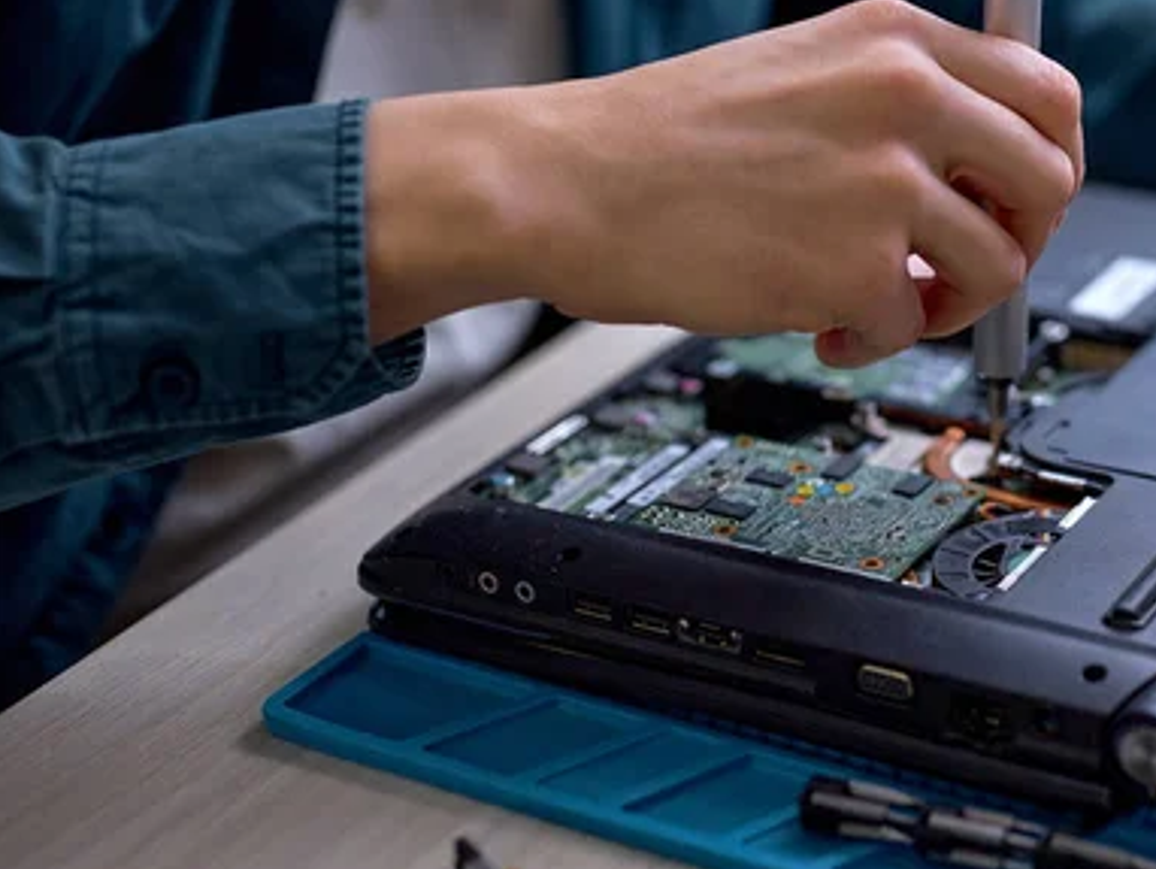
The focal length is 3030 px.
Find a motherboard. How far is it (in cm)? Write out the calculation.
Position in the image: (812, 461)
Opposite edges: (485, 473), (1090, 492)
Apparent size = √((1090 - 485)² + (492 - 473)²) = 605 px
Physical size ≈ 19.0 cm
Distance from the camera = focal length · physical size / apparent size = 3030 · 19.0 / 605 = 95.2 cm
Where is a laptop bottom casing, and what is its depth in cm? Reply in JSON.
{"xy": [1015, 607], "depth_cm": 84.8}
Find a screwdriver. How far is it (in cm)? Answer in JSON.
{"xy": [1015, 25], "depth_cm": 88.9}
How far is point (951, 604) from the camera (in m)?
0.85
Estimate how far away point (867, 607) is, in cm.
85.4
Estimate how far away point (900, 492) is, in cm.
92.6
